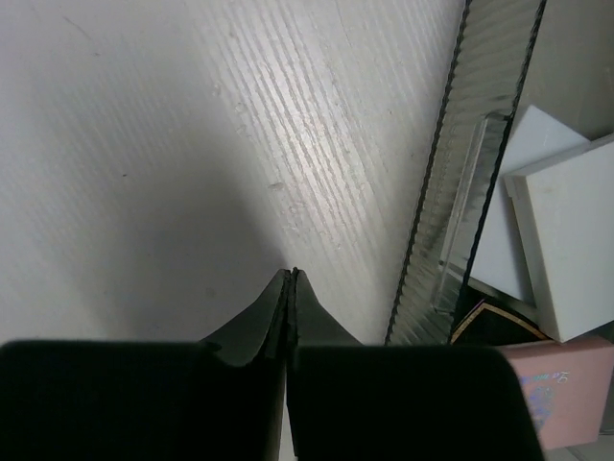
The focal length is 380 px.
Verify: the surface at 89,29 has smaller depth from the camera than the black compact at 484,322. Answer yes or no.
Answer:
Yes
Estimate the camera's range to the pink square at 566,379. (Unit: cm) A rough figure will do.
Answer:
17 centimetres
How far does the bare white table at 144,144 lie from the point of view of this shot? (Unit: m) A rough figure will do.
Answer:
0.15 metres
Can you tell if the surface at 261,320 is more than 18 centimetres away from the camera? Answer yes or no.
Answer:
No
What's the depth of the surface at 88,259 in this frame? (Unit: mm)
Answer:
155 millimetres
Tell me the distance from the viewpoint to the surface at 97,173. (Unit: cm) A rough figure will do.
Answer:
15 centimetres
